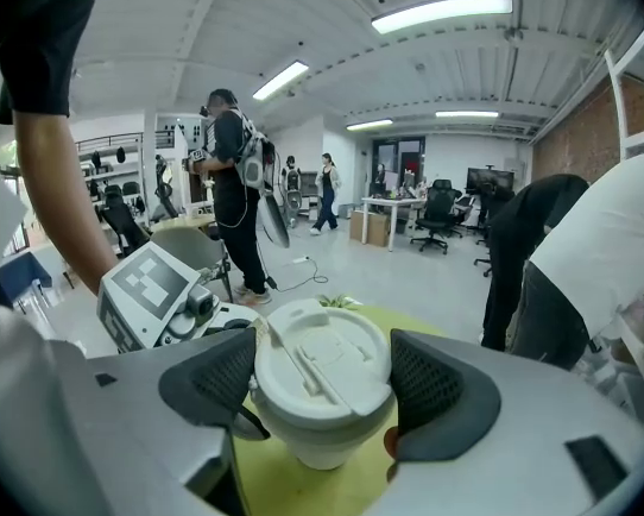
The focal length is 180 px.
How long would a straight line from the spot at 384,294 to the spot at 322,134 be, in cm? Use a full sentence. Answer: The actual distance between the spot at 384,294 and the spot at 322,134 is close to 408.3 centimetres.
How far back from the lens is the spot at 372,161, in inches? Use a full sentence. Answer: The spot at 372,161 is at a depth of 210.0 inches.
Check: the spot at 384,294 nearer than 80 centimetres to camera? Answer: No
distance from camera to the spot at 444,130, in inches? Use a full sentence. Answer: Measured from the camera, the spot at 444,130 is 133.1 inches away.
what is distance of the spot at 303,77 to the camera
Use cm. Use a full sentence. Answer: Looking through the camera, the spot at 303,77 is about 217.4 centimetres away.
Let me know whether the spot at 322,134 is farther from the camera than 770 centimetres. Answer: No
